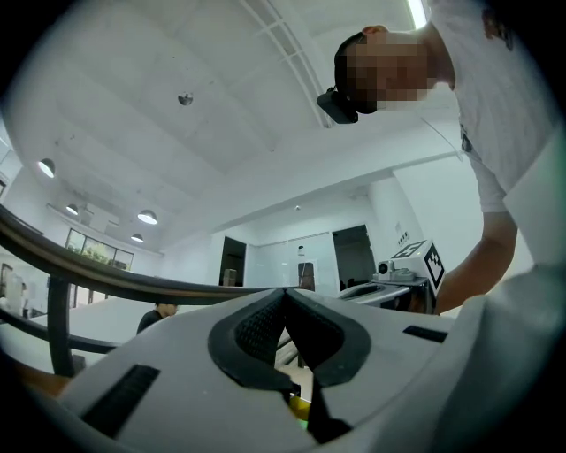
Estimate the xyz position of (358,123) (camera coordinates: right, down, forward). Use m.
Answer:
(1.370, -1.925, 1.945)

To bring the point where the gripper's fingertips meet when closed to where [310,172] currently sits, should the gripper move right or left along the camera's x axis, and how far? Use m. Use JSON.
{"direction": "right", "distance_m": 0.417}

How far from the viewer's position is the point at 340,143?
200.3 cm

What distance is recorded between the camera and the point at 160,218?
14.844 feet

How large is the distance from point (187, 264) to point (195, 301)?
14.547 ft

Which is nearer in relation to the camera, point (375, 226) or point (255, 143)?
point (255, 143)

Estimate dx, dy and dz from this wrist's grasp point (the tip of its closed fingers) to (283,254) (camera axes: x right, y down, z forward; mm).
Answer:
(-67, 857, 4129)

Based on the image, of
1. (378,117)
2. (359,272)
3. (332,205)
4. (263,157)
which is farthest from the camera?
(332,205)

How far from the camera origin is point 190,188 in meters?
3.735

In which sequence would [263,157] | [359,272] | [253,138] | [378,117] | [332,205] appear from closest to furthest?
1. [378,117]
2. [253,138]
3. [263,157]
4. [359,272]
5. [332,205]

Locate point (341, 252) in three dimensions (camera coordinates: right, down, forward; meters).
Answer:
(1.665, 0.780, 3.720)

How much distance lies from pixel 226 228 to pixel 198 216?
1.378 m

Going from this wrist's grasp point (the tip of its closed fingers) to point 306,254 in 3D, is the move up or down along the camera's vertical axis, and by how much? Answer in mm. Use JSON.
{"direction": "down", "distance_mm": 791}

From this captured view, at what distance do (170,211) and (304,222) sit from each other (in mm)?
5359

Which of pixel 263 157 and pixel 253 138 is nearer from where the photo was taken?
pixel 253 138

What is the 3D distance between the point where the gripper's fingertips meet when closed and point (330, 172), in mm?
2126

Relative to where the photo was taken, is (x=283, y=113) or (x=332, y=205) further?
(x=332, y=205)

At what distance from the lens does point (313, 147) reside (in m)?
2.281

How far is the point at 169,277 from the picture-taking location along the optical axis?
419.6cm

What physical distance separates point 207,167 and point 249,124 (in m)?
1.780

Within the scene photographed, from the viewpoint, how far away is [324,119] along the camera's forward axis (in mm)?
2117

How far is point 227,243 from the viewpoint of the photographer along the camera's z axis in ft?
14.013

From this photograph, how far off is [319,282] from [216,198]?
3696 mm

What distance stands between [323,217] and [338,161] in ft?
7.363

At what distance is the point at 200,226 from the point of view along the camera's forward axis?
3.424 metres

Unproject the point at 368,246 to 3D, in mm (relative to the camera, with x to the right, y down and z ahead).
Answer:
(2292, 559, 3321)

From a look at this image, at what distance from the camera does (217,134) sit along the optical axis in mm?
2491
